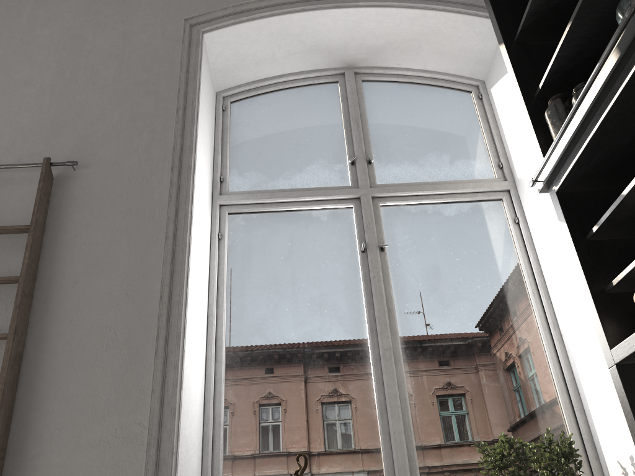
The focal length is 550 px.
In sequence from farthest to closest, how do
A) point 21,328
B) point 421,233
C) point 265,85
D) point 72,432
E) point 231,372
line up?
point 265,85 > point 421,233 > point 231,372 > point 21,328 > point 72,432

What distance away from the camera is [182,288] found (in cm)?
236

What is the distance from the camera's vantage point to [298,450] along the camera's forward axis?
253 cm

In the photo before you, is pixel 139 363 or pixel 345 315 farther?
pixel 345 315

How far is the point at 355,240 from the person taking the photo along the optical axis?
3.10 meters

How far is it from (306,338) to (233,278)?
0.52 meters

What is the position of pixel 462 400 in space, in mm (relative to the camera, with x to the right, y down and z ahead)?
(701, 761, 2649)

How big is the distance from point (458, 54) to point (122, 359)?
275 centimetres

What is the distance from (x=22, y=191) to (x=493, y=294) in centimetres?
243

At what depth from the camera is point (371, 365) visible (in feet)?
8.96

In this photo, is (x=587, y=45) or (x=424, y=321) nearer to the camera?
(x=587, y=45)

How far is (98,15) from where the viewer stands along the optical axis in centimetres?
329

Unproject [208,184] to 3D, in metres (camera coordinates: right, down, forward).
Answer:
(-0.61, -0.33, 3.09)

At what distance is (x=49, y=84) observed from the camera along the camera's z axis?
9.84 ft

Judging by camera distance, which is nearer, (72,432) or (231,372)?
(72,432)

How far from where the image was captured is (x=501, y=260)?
120 inches

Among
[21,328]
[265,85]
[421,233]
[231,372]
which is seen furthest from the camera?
[265,85]

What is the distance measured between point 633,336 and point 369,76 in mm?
2546

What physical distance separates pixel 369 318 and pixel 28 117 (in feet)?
6.78

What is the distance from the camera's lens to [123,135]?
2.82 m

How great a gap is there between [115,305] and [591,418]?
2.19 metres

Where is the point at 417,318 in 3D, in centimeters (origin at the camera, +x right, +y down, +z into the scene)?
(52, 40, 286)

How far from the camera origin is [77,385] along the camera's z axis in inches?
85.3
